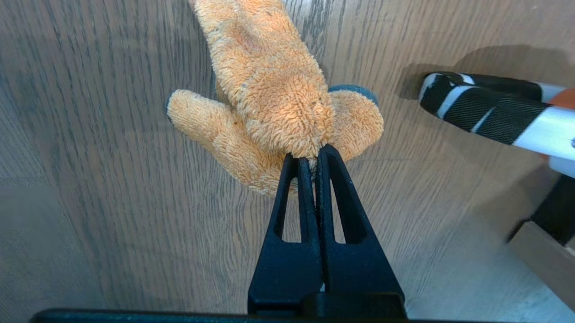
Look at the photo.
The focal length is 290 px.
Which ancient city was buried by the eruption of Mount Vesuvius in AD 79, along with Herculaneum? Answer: Pompeii
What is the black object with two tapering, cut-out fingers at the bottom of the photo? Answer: A robot gripper
0.3 m: is the point at (485, 111) farther than that from the camera? Answer: no
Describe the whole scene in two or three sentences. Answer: A black two-fingered gripper reaches down to a fuzzy, light orange-brown cloth item lying on a wood-grain surface. To the right is part of an object with black and white stripes and a bit of orange, casting a shadow on the surface.
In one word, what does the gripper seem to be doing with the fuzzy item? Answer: Grasping
